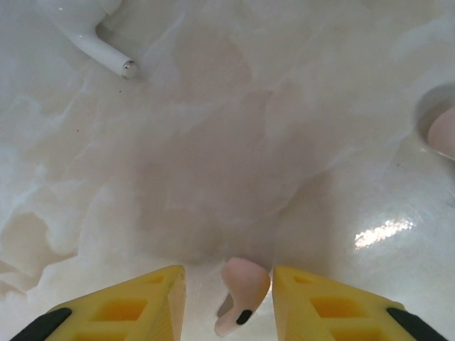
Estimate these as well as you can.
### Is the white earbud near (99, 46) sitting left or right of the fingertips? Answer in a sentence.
Relative to the end effector, the white earbud near (99, 46) falls on the left.

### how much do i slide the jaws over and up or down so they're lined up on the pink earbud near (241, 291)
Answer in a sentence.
For the TCP to aim directly at the pink earbud near (241, 291), the required in-plane correction is 0.004 m right and 0.002 m down.

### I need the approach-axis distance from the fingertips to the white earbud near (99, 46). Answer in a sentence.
Depth-wise, along the approach, the white earbud near (99, 46) lies in front of the fingers by 0.024 m.

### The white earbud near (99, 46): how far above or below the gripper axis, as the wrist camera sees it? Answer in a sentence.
In the end effector's frame, the white earbud near (99, 46)'s up/down displacement from the approach line is 0.071 m up.

